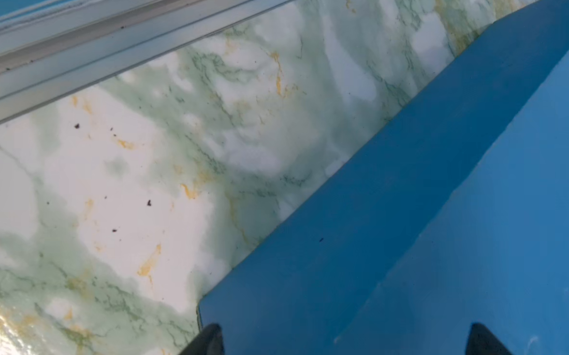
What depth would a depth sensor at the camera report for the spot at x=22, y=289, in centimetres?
17.4 centimeters
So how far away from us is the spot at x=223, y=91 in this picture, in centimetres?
20.2 centimeters
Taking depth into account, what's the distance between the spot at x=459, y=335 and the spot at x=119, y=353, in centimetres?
16.5 centimeters
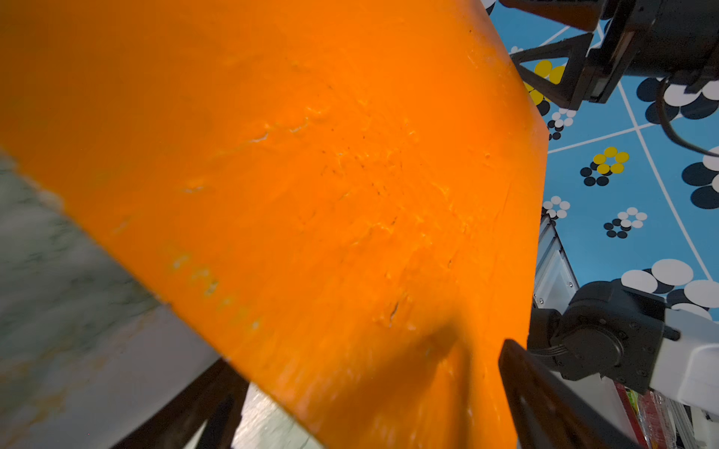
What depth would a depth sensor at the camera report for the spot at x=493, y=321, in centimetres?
12.0 centimeters
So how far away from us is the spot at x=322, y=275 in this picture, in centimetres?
7.2 centimeters
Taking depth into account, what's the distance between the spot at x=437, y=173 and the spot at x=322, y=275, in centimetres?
7.5 centimeters
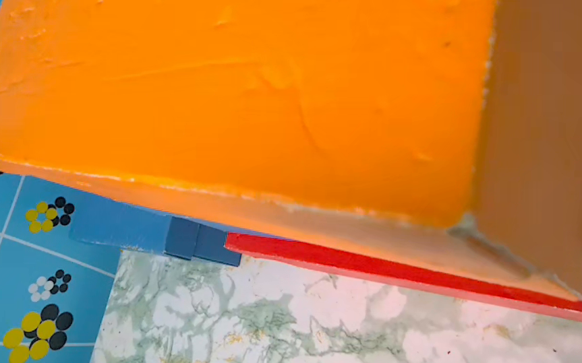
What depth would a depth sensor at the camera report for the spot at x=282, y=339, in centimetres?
50.6 centimeters
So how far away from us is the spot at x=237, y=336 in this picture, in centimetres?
54.7 centimeters
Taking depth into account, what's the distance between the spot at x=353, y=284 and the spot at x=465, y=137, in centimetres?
41.7 centimeters
